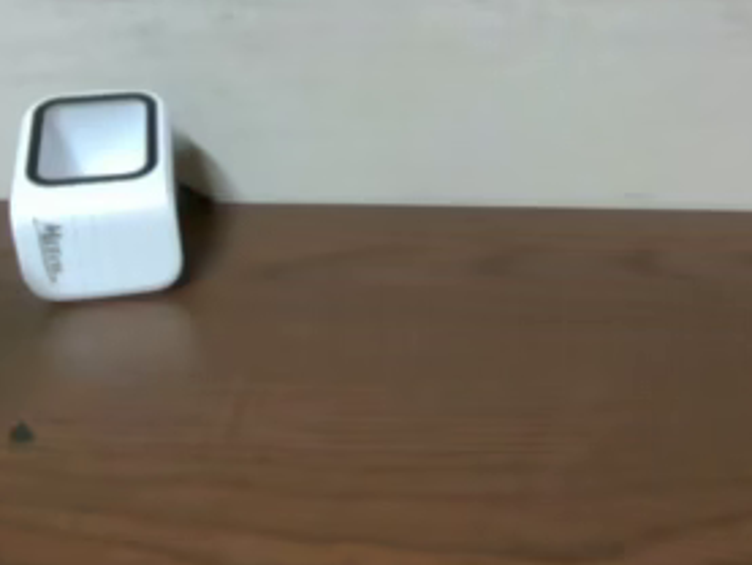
Edge to edge, the white barcode scanner spans 8.4 cm.
